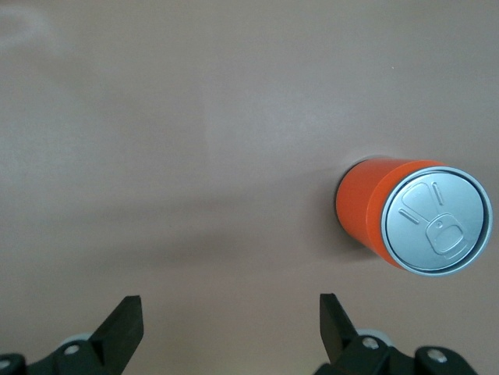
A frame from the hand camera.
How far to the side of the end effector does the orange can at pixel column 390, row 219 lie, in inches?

8.5 inches to the right, approximately.

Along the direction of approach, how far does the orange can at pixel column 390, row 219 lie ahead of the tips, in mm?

Approximately 273 millimeters.

